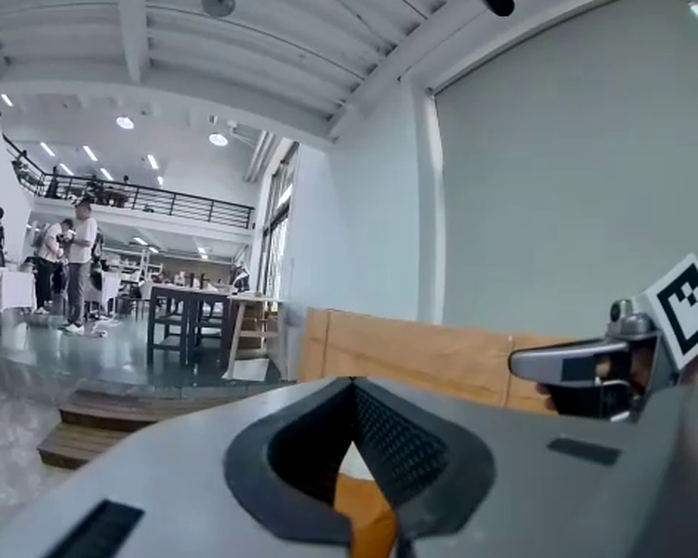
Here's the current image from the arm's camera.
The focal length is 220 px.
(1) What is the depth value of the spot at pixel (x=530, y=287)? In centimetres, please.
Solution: 78.8 centimetres.
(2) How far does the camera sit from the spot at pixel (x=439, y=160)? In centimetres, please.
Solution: 121.8 centimetres.
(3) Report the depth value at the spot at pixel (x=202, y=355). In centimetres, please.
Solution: 231.7 centimetres.
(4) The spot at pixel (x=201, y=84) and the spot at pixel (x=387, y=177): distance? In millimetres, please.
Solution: 1900 millimetres.
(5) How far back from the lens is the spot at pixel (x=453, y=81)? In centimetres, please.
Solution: 110.0 centimetres.
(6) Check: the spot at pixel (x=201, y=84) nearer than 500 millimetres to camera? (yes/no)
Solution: No.
